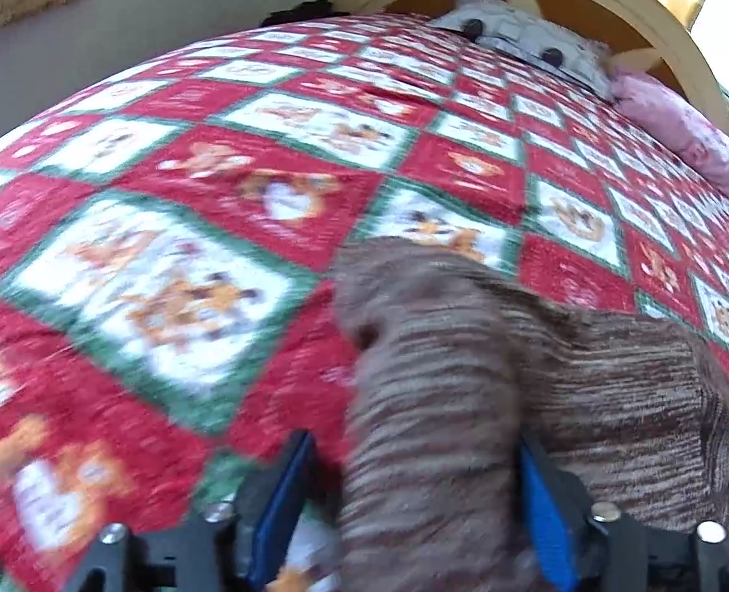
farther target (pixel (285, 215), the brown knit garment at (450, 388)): pixel (285, 215)
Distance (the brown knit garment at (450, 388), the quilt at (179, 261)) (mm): 127
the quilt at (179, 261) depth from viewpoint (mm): 157
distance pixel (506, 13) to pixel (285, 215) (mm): 1301
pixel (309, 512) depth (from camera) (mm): 99
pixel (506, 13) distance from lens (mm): 974
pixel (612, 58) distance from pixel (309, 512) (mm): 1701
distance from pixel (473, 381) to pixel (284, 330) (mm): 76
